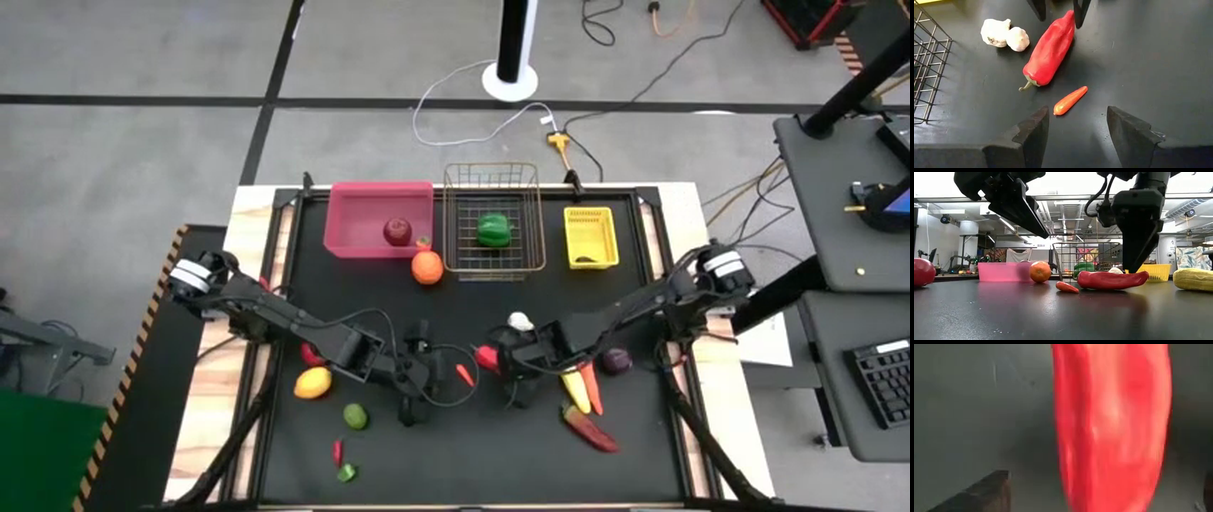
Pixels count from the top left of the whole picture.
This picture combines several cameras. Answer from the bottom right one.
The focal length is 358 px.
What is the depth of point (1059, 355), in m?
0.12
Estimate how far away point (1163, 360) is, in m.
0.11
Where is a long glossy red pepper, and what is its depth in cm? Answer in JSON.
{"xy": [1107, 399], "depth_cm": 11.0}
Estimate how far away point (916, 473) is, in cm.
15.5
